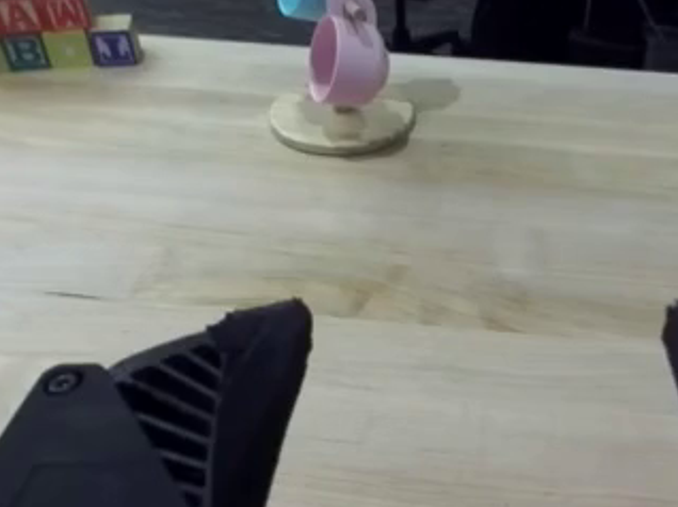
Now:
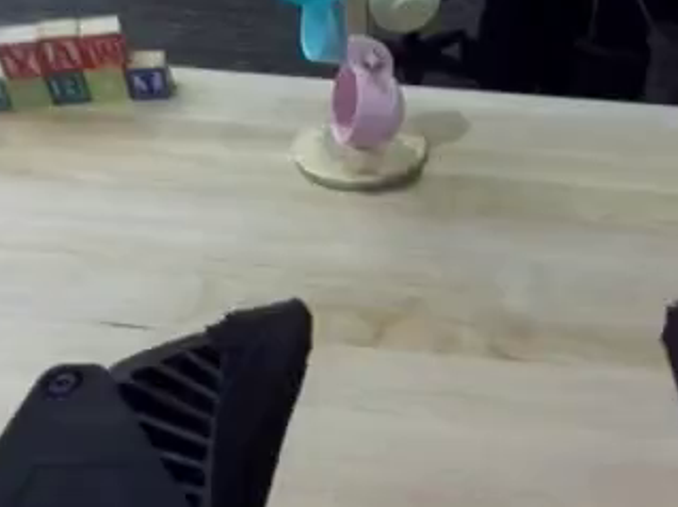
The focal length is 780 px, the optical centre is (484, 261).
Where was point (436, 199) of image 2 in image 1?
[424, 164]
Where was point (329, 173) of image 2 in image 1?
[307, 138]
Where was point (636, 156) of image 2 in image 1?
[640, 122]
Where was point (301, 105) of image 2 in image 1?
[279, 72]
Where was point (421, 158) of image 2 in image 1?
[408, 123]
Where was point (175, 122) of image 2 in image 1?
[142, 88]
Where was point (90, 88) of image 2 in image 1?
[49, 52]
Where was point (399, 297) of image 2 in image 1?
[383, 265]
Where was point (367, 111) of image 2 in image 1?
[347, 63]
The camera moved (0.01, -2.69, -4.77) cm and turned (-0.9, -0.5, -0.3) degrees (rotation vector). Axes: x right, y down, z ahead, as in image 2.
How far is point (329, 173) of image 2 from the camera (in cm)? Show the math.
Same point in image 1: (307, 138)
Lens distortion: small
Without the rotation = (307, 138) rotated by (0.9, 0.5, 0.3) degrees = (314, 125)
Parallax in y = 125 - 173 = -48 px
Pixels from centre = 125 - 261 = -136 px
Depth = (focal length * move down - pixels from centre * move ahead) / parallax = (780 * (-2.69) - (-136) * (-4.77)) / (-48) = (-2098.2 - 648.72) / (-48) = -2746.92 / (-48) = 57.2 cm
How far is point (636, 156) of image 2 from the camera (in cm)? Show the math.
Same point in image 1: (640, 122)
Lens distortion: small
Without the rotation = (640, 122) rotated by (0.9, 0.5, 0.3) degrees = (648, 110)
Parallax in y = 110 - 156 = -46 px
Pixels from centre = 110 - 261 = -151 px
Depth = (focal length * move down - pixels from centre * move ahead) / parallax = (780 * (-2.69) - (-151) * (-4.77)) / (-46) = (-2098.2 - 720.27) / (-46) = -2818.47 / (-46) = 61.3 cm
